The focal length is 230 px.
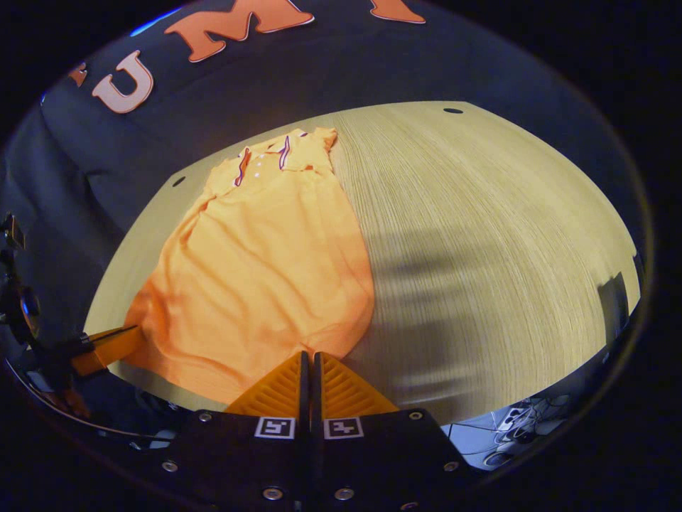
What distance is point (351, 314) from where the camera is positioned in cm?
17.1

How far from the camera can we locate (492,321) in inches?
5.59

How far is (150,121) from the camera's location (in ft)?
1.37

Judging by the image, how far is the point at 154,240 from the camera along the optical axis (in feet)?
1.10

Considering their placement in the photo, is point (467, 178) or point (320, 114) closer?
point (467, 178)

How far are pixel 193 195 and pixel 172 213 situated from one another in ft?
0.22

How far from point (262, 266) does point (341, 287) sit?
0.09 m

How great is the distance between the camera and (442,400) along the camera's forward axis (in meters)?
0.12

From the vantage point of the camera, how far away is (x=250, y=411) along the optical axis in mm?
71

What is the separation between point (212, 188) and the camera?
0.36 m

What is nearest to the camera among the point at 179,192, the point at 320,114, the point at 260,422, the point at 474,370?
the point at 260,422

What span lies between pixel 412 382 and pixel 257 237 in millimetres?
224

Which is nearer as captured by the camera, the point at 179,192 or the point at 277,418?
the point at 277,418

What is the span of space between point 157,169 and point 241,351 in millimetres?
858

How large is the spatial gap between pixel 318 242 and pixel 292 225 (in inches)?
1.87

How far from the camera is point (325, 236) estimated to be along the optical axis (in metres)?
0.23

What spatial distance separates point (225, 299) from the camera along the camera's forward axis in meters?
0.20

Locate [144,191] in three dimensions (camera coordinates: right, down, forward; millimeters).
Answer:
(-760, -303, 620)

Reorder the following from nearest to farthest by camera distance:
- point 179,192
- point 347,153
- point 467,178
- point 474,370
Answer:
point 474,370 → point 467,178 → point 347,153 → point 179,192

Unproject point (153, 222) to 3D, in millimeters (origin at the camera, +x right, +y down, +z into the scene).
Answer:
(-439, -96, 401)

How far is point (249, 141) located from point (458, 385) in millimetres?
748

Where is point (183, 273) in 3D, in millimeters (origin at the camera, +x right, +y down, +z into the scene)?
(-193, 24, 234)

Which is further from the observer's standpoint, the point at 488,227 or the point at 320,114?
the point at 320,114
